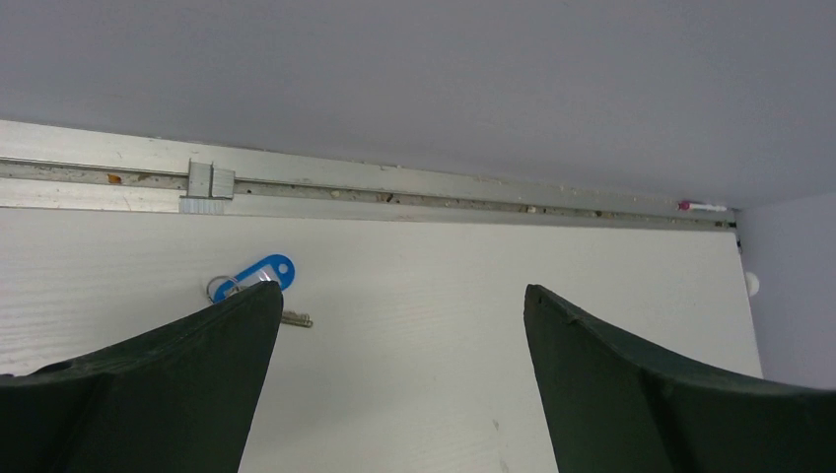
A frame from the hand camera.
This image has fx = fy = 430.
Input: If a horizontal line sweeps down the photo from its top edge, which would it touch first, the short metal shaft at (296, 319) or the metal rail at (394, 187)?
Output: the metal rail
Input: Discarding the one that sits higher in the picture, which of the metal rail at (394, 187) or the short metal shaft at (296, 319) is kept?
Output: the short metal shaft
